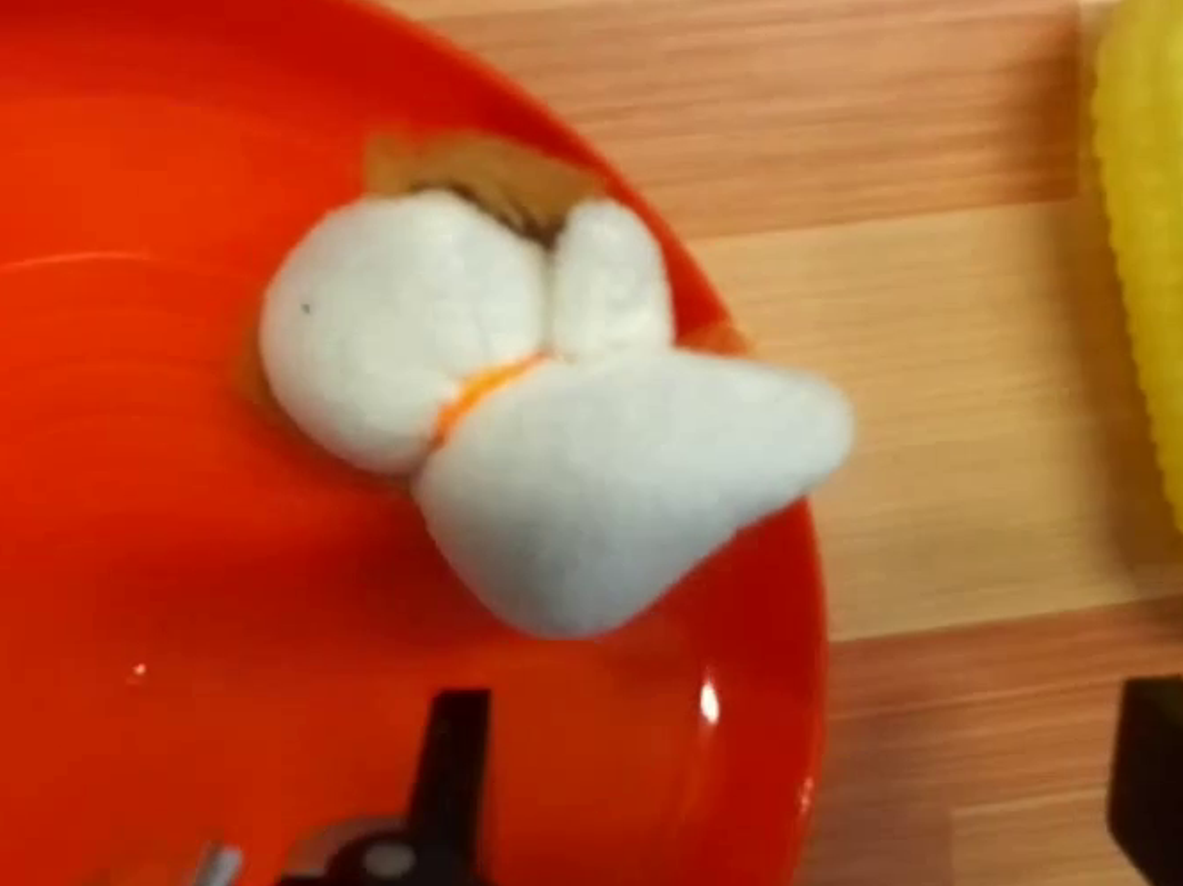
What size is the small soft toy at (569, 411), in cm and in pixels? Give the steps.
True span ≈ 5.8 cm
Endpoints: (352, 204), (716, 550)
Span in pixels = √((716 - 352)² + (550 - 204)²) = 502 px
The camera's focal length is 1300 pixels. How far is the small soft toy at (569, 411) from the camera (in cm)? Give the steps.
Distance = focal length · true span / span in pixels = 1300 · 5.8 / 502 = 15.0 cm
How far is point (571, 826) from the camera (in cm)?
19.9
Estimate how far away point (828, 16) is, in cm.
17.5
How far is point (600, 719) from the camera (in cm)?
19.5
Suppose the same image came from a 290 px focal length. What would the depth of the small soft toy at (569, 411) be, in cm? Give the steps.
Distance = focal length · true span / span in pixels = 290 · 5.8 / 502 = 3.4 cm
